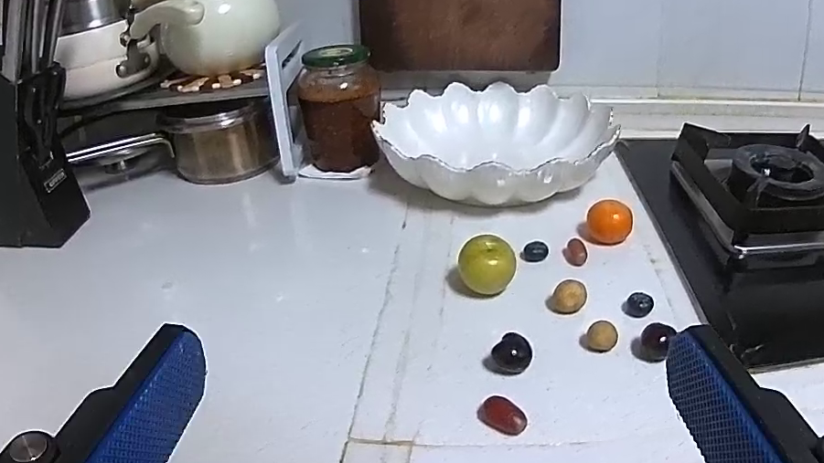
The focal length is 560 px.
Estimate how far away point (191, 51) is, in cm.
62.9
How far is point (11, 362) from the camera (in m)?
0.36
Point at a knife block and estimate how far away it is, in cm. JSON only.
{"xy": [22, 196], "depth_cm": 50.8}
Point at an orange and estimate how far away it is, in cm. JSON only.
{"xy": [612, 217], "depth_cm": 50.8}
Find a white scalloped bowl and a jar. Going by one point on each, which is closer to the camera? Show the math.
White scalloped bowl: pixel (495, 147), depth ≈ 72.7 cm
Jar: pixel (337, 86), depth ≈ 64.9 cm
Comparison: 64.9 < 72.7
Answer: jar
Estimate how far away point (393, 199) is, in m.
0.62
